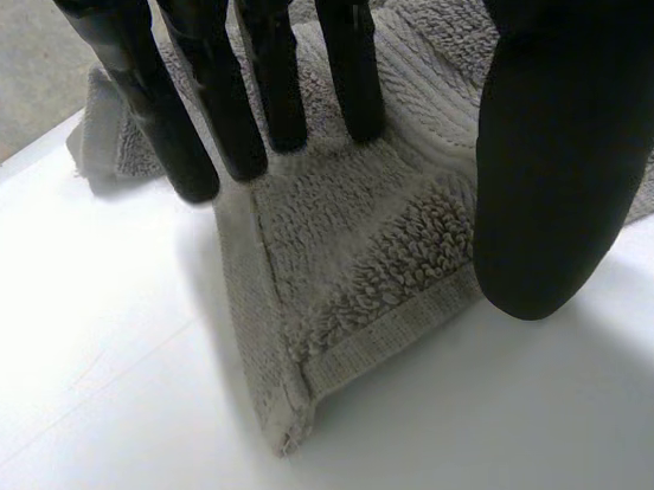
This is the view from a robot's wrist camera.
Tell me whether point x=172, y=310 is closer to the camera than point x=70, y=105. Yep.
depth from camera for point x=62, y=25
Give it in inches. 21.4 in.
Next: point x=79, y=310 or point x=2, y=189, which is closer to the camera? Point x=79, y=310.
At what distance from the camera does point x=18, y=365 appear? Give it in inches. 7.3 in.
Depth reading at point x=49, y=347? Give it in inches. 7.3 in.
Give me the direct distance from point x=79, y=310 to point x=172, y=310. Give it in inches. 2.3 in.
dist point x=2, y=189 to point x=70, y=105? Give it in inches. 7.9 in.
